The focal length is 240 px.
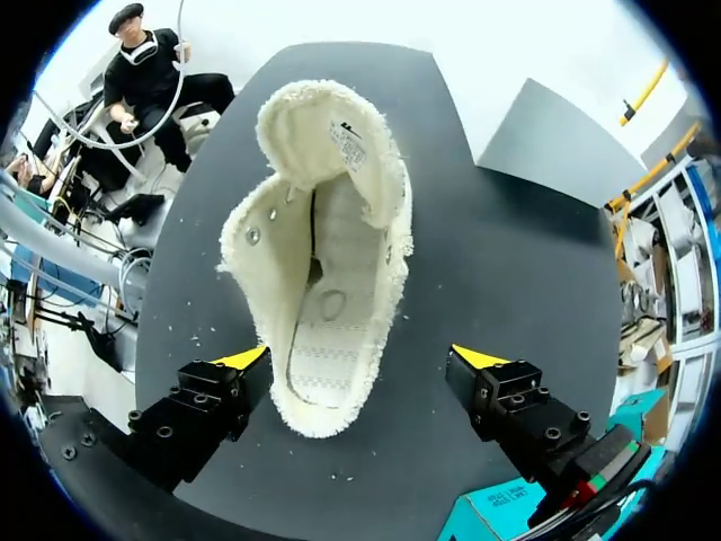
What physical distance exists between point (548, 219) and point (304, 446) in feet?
1.23

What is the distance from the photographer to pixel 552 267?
0.21m

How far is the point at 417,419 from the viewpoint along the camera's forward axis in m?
0.17

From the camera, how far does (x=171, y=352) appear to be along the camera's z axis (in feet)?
0.58

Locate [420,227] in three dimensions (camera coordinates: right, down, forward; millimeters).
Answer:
(58, -38, 221)

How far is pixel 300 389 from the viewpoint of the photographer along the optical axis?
0.543ft

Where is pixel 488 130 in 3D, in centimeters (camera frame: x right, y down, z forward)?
(14.4, -15.3, 20.6)

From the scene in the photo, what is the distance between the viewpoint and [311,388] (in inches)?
6.54

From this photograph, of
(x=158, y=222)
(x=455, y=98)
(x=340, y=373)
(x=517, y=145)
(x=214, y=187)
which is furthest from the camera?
(x=158, y=222)

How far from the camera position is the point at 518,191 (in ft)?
0.80

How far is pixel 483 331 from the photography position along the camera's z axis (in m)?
0.19

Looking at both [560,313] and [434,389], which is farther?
[560,313]

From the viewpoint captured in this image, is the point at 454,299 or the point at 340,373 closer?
the point at 340,373

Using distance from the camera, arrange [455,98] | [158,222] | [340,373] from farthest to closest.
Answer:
[158,222], [455,98], [340,373]

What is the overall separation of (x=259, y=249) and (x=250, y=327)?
9.7 centimetres

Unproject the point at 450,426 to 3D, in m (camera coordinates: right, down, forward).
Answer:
(0.081, 0.144, 0.168)

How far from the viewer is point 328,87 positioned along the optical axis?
0.276 ft

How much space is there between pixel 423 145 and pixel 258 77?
34.5 cm

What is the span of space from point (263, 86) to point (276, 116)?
339 millimetres

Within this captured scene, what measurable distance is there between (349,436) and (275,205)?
0.620 ft

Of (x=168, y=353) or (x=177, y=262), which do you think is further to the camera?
(x=177, y=262)

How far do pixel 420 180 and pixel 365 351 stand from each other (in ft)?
0.61

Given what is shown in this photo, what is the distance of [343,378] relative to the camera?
169mm
